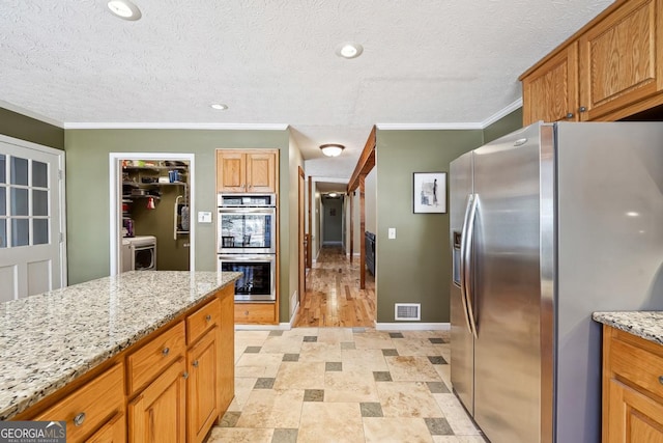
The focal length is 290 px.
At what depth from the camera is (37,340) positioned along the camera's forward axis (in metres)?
0.92

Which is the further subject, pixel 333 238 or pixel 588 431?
pixel 333 238

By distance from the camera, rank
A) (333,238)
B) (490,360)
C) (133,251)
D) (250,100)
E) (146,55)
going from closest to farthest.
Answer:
(490,360)
(146,55)
(250,100)
(133,251)
(333,238)

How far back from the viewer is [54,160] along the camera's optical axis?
3.24 m

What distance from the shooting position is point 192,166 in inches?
132

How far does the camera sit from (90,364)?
0.80m

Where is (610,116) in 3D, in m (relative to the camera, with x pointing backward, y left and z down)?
(-1.49, -1.43, -0.54)

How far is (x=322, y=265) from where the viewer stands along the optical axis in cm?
806

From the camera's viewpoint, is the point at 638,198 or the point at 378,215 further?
the point at 378,215

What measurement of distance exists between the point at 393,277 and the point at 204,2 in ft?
9.51

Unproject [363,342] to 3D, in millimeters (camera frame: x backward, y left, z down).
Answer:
(-3000, -327, 1255)

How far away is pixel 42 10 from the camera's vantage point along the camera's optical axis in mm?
1486

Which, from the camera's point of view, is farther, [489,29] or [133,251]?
[133,251]

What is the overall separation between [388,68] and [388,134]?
1.29 m

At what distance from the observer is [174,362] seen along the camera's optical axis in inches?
50.1

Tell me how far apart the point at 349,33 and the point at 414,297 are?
8.87 feet

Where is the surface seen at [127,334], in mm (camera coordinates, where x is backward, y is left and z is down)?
(-975, 685, 380)

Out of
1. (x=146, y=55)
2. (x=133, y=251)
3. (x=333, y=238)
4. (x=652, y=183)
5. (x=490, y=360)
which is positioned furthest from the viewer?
(x=333, y=238)

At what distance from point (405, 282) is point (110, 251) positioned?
3431mm

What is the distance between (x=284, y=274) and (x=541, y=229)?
103 inches

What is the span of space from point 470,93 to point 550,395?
2234 millimetres

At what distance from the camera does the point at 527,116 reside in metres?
2.08

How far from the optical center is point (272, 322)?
10.9 feet
